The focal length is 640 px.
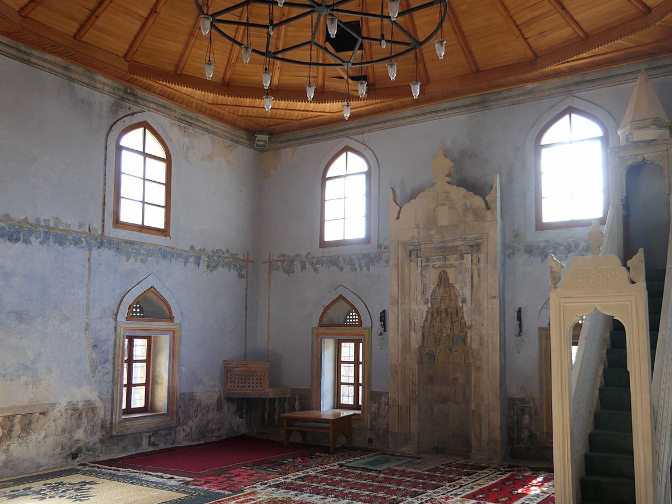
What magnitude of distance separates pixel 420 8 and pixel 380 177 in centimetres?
498

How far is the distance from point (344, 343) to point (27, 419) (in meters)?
4.47

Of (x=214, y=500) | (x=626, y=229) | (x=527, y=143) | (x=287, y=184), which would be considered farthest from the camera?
(x=287, y=184)

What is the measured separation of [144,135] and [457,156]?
450 cm

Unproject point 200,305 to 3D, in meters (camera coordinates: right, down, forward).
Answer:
(-2.05, 0.82, 9.84)

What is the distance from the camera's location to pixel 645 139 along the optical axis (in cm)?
678

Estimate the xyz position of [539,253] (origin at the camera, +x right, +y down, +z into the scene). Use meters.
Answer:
(2.67, 0.02, 8.21)

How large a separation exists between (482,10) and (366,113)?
2679 millimetres

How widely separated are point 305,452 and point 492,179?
4.58m

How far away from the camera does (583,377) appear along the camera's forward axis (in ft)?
17.2

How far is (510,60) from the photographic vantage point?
27.8 ft

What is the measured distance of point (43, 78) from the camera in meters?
8.14

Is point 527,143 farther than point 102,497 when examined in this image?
Yes

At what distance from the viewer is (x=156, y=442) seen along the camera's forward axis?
8981 mm

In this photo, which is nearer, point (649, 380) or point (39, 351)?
point (649, 380)

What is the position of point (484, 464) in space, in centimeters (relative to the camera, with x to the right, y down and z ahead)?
(186, 266, 781)

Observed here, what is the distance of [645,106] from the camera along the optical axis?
268 inches

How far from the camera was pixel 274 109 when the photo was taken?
32.9 ft

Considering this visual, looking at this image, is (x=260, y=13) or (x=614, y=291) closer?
(x=614, y=291)

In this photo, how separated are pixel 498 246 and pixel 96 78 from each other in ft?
18.8

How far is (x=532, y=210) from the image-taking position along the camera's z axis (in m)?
8.39

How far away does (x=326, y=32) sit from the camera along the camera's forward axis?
8.07m

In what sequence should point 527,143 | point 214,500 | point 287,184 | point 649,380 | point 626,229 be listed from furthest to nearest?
point 287,184 > point 527,143 > point 626,229 > point 214,500 > point 649,380
